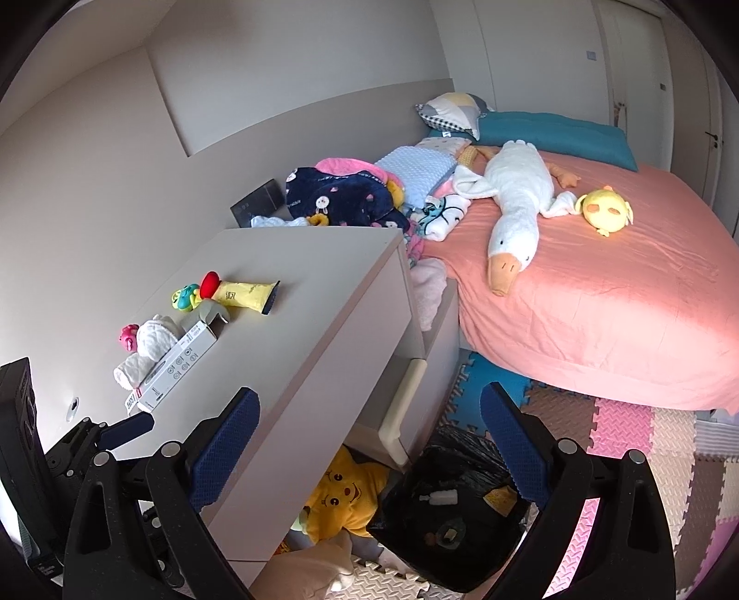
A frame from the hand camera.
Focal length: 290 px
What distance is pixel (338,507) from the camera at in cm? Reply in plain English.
From where the picture was taken, pixel (338,507) is about 68.7 cm away.
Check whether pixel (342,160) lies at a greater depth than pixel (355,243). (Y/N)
Y
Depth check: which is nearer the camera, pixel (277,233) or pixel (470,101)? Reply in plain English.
Checking pixel (277,233) against pixel (470,101), the one with less depth is pixel (277,233).
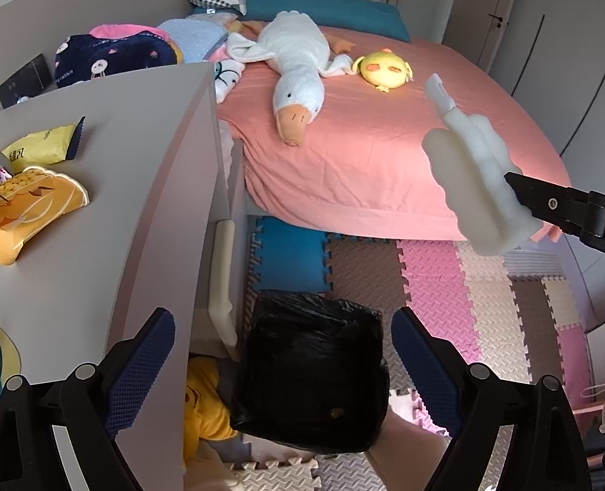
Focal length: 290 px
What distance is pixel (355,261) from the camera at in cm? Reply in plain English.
From where the picture was taken, pixel (355,261) is about 102.2 cm away.
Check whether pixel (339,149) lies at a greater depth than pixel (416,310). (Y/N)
N
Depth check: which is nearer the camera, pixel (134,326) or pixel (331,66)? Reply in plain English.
Checking pixel (134,326) against pixel (331,66), the one with less depth is pixel (134,326).
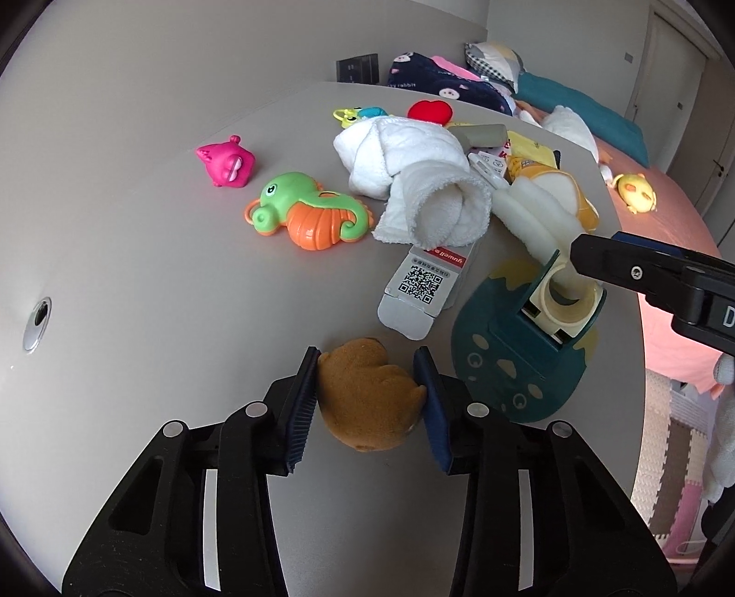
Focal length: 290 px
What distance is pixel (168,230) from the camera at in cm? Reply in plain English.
From where the picture was taken, pixel (168,230) is about 18.2 cm away.
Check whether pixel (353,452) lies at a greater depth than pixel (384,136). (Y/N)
N
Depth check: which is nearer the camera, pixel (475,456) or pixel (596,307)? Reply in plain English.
Checking pixel (475,456) against pixel (596,307), the one with less depth is pixel (475,456).
